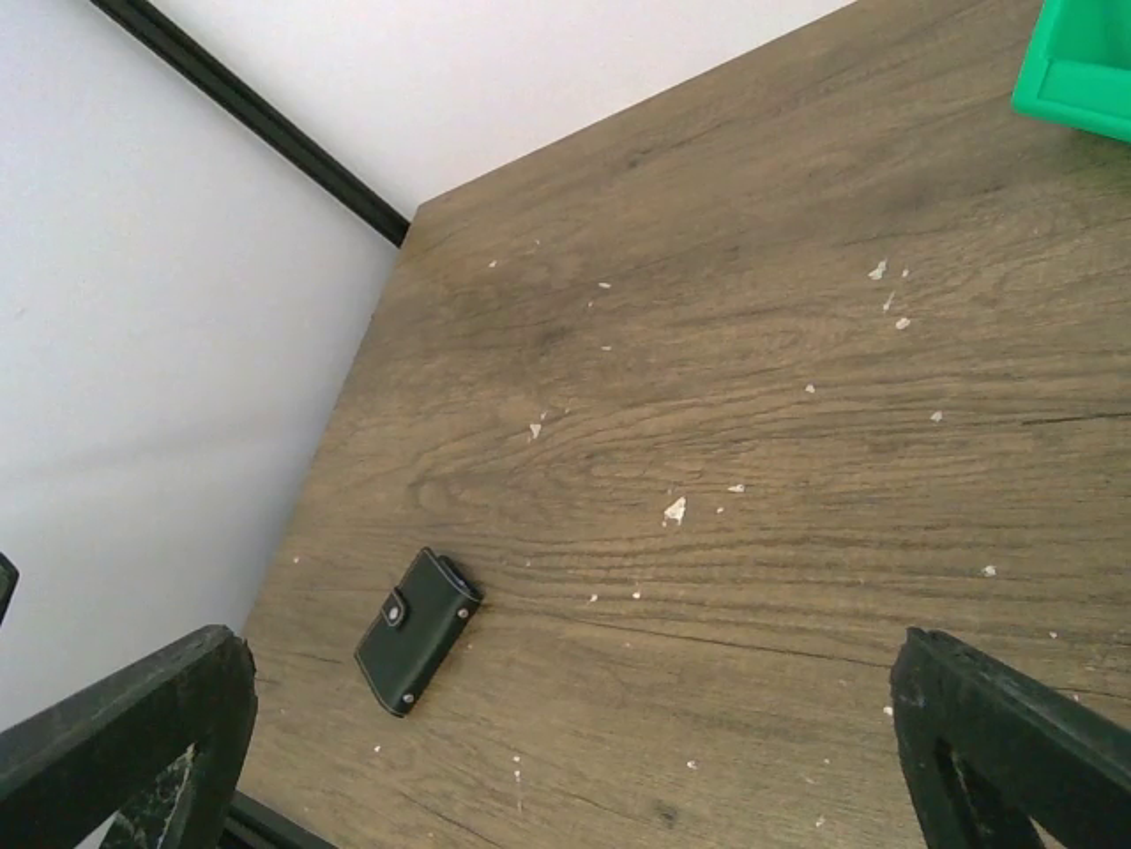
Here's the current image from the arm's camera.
I'm curious how long the card holder is.
Answer:
4.3 inches
Give me the range from the camera to the card holder.
Answer:
20.1 inches
